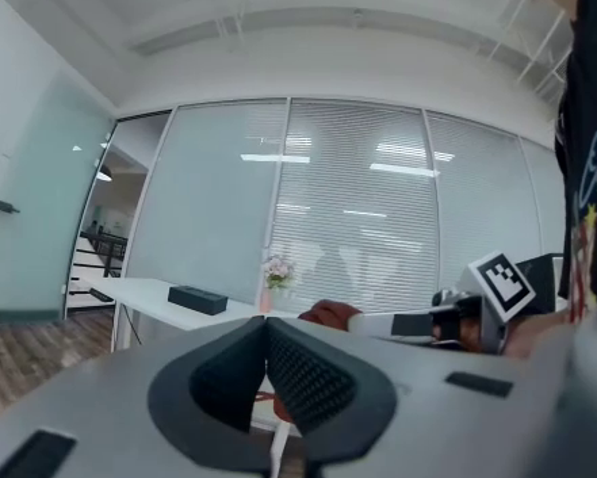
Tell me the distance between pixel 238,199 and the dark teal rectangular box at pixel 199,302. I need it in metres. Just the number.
0.75
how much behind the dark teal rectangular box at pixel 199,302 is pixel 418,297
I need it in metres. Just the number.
0.37
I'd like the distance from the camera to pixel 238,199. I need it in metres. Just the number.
1.32
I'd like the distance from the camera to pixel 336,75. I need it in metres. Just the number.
1.43
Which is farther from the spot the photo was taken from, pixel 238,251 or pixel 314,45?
pixel 314,45
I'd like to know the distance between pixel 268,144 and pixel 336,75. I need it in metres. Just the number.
0.90
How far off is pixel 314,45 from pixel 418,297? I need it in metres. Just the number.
2.31
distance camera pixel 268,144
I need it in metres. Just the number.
1.37
